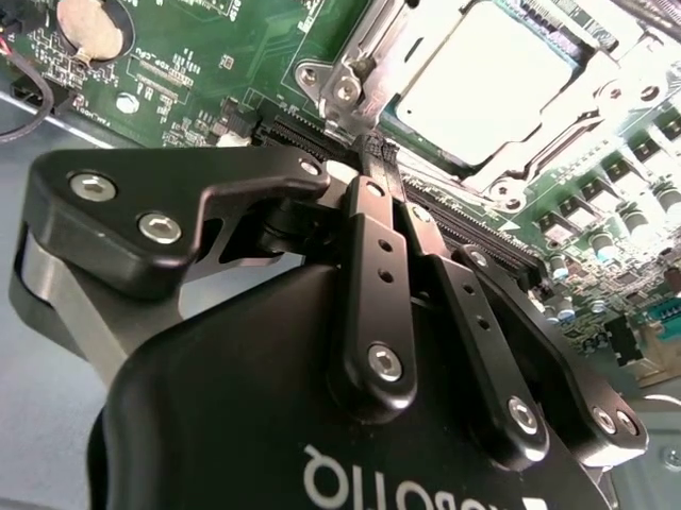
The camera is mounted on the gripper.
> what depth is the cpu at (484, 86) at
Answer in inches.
5.2 inches
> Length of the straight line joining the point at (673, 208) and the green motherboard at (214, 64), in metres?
0.175 metres
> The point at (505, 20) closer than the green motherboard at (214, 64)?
Yes
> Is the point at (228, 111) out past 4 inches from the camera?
Yes
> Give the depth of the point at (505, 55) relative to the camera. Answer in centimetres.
12.4 centimetres
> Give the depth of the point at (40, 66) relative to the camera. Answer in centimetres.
15.1 centimetres
